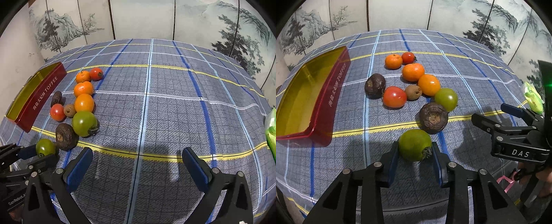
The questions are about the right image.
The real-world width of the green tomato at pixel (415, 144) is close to 4 centimetres.
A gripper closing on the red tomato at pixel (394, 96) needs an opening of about 3 centimetres.
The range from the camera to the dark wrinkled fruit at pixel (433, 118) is 13 centimetres.
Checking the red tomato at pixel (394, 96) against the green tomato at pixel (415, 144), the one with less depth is the green tomato.
